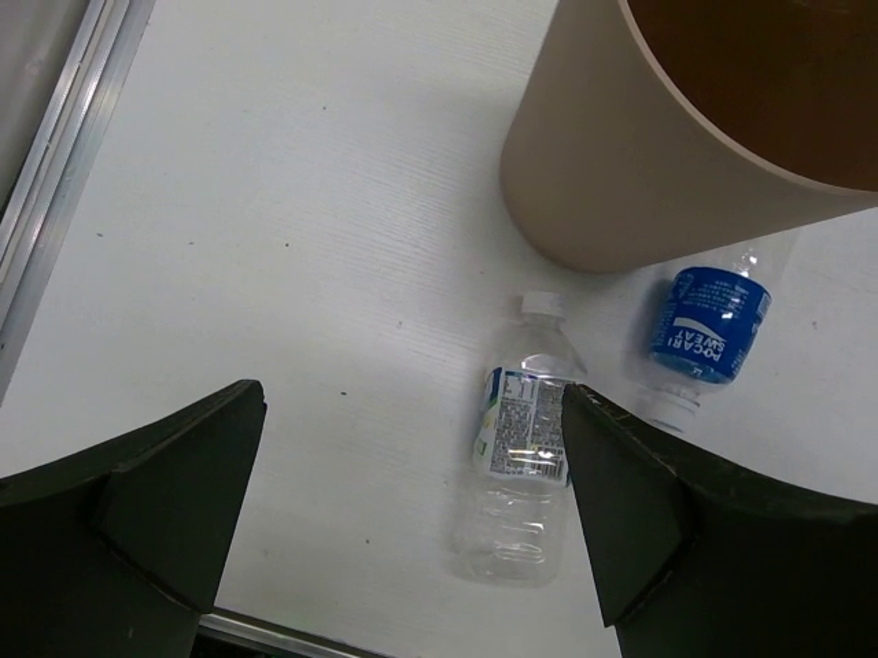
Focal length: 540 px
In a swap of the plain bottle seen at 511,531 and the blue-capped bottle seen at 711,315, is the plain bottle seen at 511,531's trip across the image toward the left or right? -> Right
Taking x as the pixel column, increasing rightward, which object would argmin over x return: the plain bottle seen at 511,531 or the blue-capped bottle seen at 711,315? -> The plain bottle
